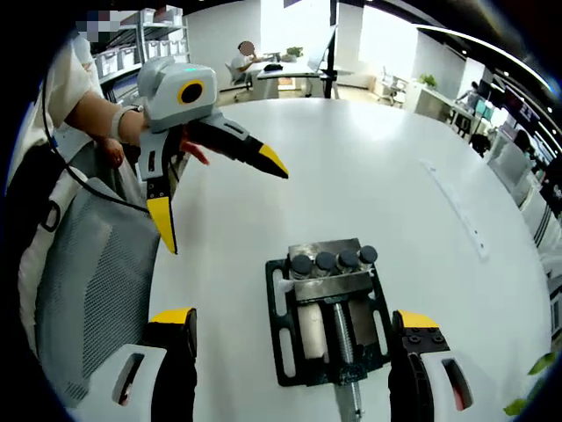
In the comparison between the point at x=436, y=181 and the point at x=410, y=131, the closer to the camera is the point at x=436, y=181.
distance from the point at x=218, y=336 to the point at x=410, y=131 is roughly 74.0 centimeters
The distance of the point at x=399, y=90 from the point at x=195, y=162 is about 437.5 centimeters.
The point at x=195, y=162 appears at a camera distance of 36.6 centimeters.
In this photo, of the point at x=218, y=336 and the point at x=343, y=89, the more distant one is the point at x=343, y=89.
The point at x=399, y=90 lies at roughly 270.2 centimeters from the camera.
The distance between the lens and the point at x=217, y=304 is 19.9 centimeters.
